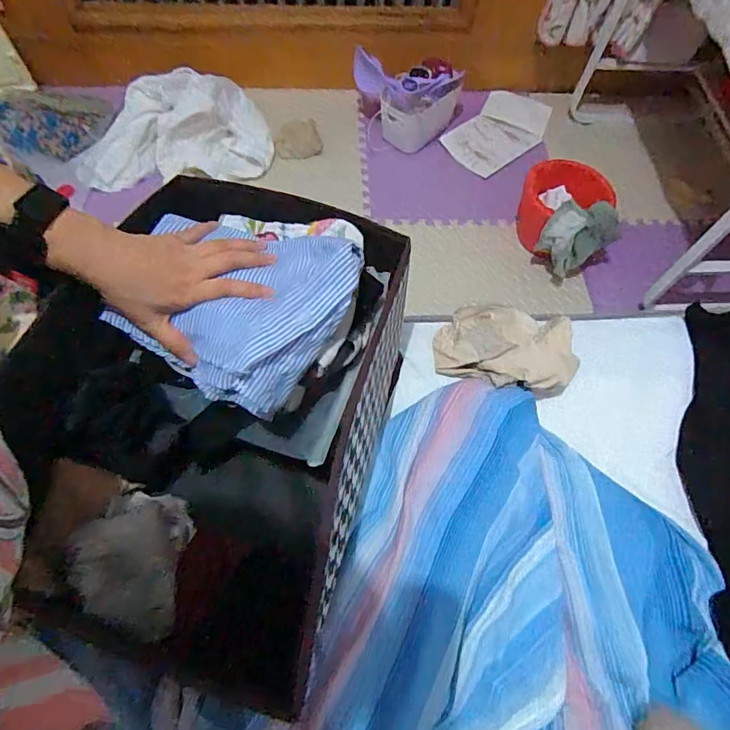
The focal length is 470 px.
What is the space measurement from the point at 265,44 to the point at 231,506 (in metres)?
1.49

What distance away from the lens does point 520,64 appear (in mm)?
1459

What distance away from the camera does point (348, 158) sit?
1.42 metres

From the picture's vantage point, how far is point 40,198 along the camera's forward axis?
0.36 m

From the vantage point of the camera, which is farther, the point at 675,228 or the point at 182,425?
the point at 675,228

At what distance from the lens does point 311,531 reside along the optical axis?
0.49 metres

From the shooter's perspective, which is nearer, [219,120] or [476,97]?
[219,120]

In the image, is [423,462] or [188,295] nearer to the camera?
[188,295]

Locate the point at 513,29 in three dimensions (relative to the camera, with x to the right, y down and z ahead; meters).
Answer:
(0.445, -1.007, 1.398)

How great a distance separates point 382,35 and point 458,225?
645 millimetres

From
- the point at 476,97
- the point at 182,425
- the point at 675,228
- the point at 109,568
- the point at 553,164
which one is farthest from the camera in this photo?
the point at 476,97

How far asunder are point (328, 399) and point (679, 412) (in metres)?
0.46

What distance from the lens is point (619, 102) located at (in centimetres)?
150.4

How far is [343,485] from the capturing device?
0.39m

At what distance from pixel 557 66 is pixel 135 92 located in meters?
1.25

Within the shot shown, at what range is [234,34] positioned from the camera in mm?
1417

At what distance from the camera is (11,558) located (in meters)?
0.25

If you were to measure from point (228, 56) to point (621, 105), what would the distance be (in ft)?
4.15

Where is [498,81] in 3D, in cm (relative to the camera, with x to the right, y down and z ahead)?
(43.4, -92.5, 152.2)

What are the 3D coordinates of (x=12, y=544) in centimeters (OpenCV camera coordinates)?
(-19.1, 9.7, 25.3)

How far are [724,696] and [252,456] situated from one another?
0.51 metres

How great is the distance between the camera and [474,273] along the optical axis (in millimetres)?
1339

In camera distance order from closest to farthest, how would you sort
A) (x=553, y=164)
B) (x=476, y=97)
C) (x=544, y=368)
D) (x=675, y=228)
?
(x=544, y=368) < (x=553, y=164) < (x=675, y=228) < (x=476, y=97)
